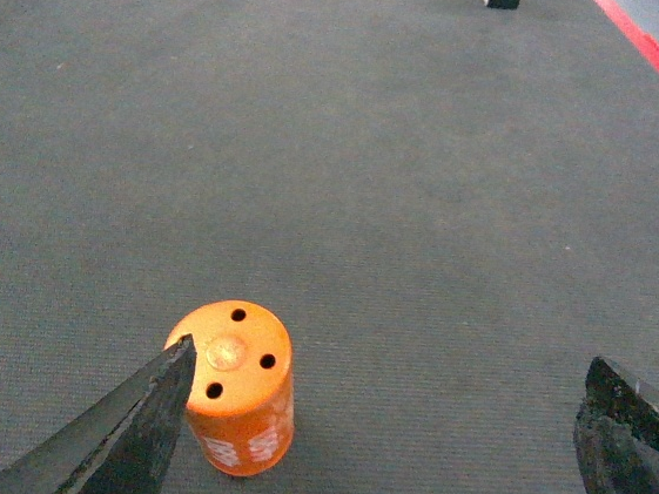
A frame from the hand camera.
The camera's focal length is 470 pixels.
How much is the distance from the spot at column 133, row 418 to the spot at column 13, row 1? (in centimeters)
roughly 65 cm

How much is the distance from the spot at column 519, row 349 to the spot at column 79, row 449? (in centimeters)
roughly 25 cm

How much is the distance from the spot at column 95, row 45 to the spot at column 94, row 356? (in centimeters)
roughly 38 cm

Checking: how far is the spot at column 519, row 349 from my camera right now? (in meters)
Looks like 0.27 m.

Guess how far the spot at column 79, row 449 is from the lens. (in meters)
Roughly 0.07 m.

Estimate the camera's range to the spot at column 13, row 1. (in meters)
About 0.54 m from the camera.

